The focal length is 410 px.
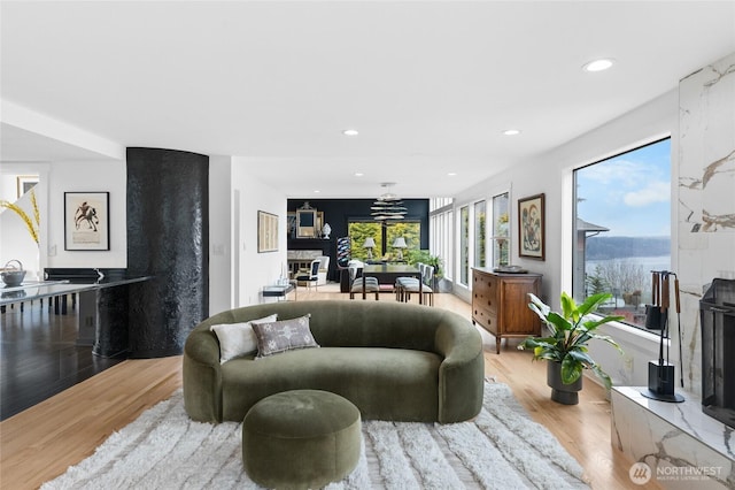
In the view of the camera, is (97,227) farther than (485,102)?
Yes

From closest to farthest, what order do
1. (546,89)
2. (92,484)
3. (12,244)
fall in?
(92,484) → (546,89) → (12,244)

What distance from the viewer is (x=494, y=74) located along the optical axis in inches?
102

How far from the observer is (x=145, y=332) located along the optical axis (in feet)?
15.4

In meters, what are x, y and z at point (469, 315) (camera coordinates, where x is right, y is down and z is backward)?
(1.75, 1.22, -7.14)

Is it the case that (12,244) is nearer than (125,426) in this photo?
No

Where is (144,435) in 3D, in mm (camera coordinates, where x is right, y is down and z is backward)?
(-1484, 1262, -2752)

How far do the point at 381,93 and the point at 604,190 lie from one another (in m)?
2.48

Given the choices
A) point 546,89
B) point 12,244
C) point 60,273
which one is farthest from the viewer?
point 12,244

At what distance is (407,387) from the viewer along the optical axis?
9.66 feet

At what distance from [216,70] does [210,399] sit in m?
2.19

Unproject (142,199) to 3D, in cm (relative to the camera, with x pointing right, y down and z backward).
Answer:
(-254, -51, -470)

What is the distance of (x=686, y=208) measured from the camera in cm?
271

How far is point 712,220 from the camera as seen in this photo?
2504 millimetres

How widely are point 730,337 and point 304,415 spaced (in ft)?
7.57

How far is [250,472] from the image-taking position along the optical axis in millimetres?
2168

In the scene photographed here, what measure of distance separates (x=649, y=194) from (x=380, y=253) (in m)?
9.37

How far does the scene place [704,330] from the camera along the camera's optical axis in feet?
7.84

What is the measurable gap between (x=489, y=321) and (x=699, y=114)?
123 inches

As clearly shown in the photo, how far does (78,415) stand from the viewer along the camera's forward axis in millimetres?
3145

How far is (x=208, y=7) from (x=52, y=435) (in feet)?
9.59

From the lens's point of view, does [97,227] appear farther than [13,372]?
Yes

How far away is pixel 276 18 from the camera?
77.1 inches
